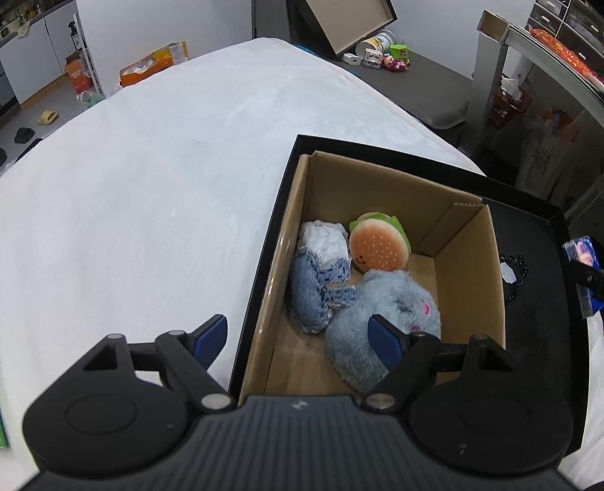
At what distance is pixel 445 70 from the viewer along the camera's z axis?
2.043 feet

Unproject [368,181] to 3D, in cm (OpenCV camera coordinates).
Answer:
(5.2, -5.3, 20.1)

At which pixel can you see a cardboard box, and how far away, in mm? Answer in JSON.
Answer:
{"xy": [468, 272], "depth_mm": 199}

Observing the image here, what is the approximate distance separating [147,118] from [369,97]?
36.9cm

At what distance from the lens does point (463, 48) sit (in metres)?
0.56

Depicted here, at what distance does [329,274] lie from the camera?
0.628ft

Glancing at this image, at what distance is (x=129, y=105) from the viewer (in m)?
0.40

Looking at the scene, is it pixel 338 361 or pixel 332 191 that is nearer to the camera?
pixel 338 361

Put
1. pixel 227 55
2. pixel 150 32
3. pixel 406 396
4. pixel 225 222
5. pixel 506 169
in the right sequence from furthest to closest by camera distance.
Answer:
pixel 150 32
pixel 506 169
pixel 227 55
pixel 225 222
pixel 406 396

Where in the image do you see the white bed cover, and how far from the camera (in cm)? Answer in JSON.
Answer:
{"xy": [150, 188], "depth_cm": 30.1}

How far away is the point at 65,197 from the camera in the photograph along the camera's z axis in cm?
29.4

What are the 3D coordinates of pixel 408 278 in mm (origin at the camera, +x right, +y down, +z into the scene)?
(81, 20, 198)

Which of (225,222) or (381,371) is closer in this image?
(381,371)

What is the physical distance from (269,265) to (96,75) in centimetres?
147.2

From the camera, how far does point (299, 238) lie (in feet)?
0.76

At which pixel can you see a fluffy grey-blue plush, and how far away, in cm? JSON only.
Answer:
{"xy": [378, 302], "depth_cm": 17.2}

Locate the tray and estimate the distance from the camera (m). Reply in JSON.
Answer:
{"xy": [535, 302], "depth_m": 0.250}

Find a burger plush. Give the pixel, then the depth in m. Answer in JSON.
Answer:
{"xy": [379, 249], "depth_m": 0.218}

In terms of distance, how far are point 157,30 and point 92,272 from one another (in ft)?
4.45

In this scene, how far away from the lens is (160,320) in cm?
22.7

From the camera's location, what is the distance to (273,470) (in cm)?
3.9

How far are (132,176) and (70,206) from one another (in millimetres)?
106
